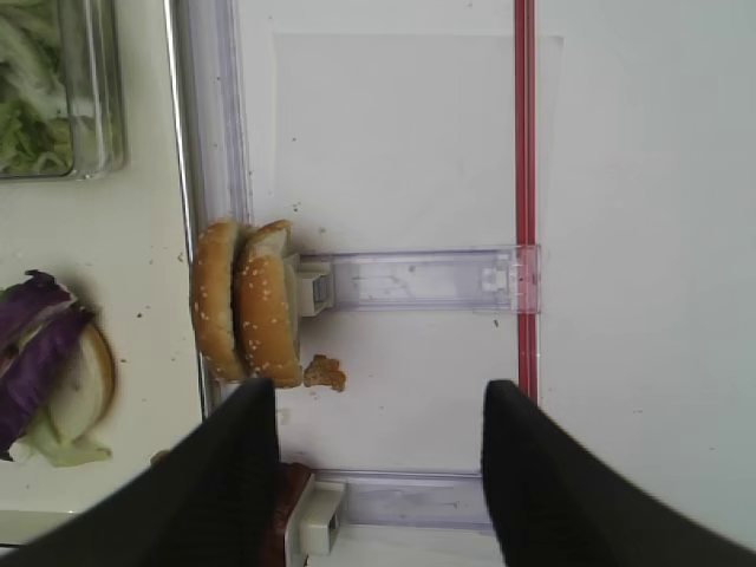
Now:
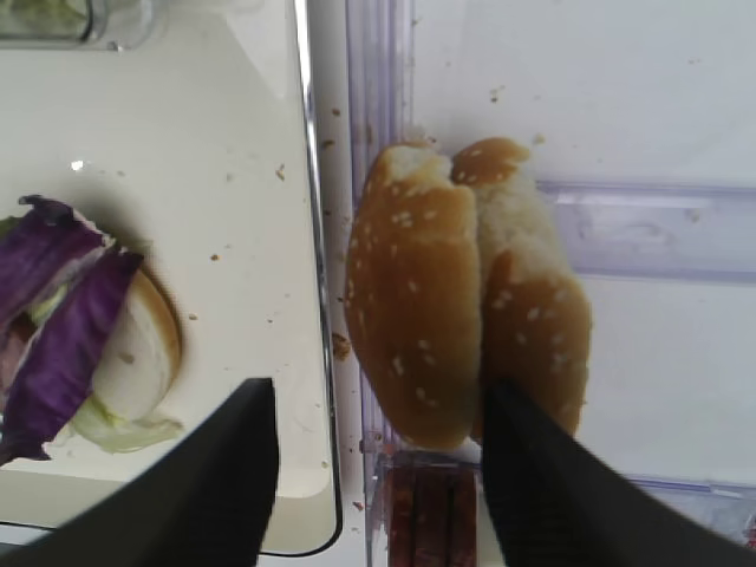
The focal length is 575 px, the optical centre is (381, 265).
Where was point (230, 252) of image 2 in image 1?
[149, 311]
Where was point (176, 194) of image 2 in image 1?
[119, 274]
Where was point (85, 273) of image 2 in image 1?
[56, 317]
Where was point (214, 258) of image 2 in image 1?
[139, 315]
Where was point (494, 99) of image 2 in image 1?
[295, 210]
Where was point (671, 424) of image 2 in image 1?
[439, 421]
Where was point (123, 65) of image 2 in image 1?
[95, 197]
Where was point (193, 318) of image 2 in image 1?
[123, 361]
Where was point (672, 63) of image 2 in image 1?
[380, 186]
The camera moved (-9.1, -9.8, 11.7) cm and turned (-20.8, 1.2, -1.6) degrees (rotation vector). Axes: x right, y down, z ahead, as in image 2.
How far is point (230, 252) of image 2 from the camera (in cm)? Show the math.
Same point in image 1: (149, 311)
Lens distortion: small
With the camera's turn undone = (149, 311) rotated by (20.8, -1.2, 1.6) degrees = (127, 90)
Parallax in y = 90 - 252 = -162 px
Pixels from centre = 90 - 265 = -175 px
Depth = (focal length · move down - pixels from centre · move ahead) / parallax = (575 · (-9.8) - (-175) · 11.7) / (-162) = (-5635 - (-2047.5)) / (-162) = -3587.5 / (-162) = 22.1 cm
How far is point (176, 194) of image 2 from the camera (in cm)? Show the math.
Same point in image 1: (119, 274)
Lens distortion: small
With the camera's turn undone = (119, 274) rotated by (20.8, -1.2, 1.6) degrees = (89, 47)
Parallax in y = 47 - 194 = -147 px
Pixels from centre = 47 - 265 = -218 px
Depth = (focal length · move down - pixels from centre · move ahead) / parallax = (575 · (-9.8) - (-218) · 11.7) / (-147) = (-5635 - (-2550.6)) / (-147) = -3084.4 / (-147) = 21.0 cm
